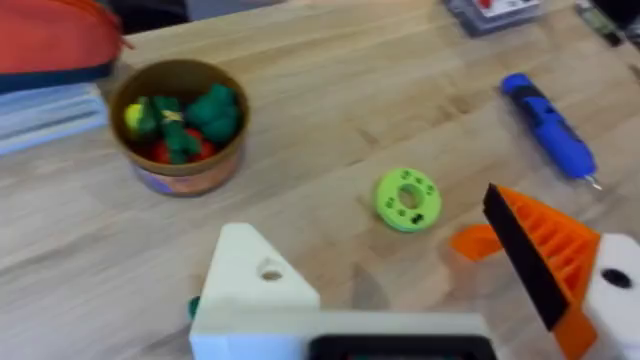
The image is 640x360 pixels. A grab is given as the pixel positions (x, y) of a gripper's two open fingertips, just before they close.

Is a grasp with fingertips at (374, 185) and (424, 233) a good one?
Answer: Yes

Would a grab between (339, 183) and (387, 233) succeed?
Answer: No

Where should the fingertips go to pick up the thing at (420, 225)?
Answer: [[407, 204], [433, 231]]

